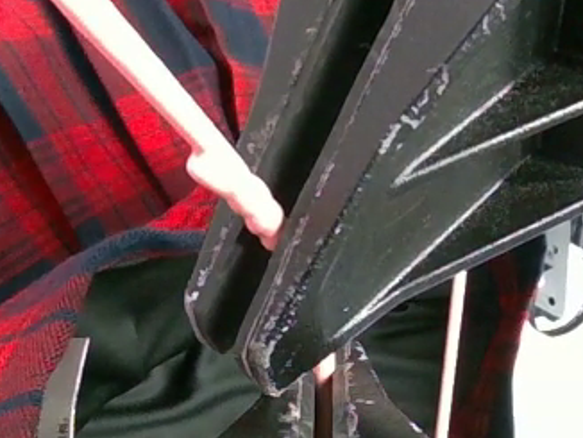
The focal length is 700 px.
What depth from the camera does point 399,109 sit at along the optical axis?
95 mm

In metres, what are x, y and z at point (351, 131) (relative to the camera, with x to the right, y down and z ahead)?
(0.008, -0.012, 0.097)

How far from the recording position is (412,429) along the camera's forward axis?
94 millimetres

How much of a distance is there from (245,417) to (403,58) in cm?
5.6

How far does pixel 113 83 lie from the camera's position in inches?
13.21

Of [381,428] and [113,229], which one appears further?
[113,229]

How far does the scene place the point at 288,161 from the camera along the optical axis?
0.106m

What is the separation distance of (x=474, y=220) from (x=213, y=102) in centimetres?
24.8

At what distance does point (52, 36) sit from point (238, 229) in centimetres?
25.6

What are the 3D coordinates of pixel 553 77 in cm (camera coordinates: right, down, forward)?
(4.2, -2.3, 11.2)

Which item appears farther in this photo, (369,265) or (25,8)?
(25,8)

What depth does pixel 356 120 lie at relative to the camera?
9.7cm

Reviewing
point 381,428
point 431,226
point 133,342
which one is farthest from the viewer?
point 133,342

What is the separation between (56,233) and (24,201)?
0.059ft

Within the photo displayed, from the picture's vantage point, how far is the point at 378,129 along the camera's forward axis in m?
0.096

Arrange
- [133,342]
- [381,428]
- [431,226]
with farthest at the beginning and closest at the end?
[133,342]
[431,226]
[381,428]

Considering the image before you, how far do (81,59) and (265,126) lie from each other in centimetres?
25.8

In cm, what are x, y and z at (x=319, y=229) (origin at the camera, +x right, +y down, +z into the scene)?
(0.4, 0.1, 9.9)

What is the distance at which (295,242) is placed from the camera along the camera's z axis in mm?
100

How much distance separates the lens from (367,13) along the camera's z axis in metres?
0.102

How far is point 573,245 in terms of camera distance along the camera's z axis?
479 mm

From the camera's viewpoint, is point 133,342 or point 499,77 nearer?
point 499,77
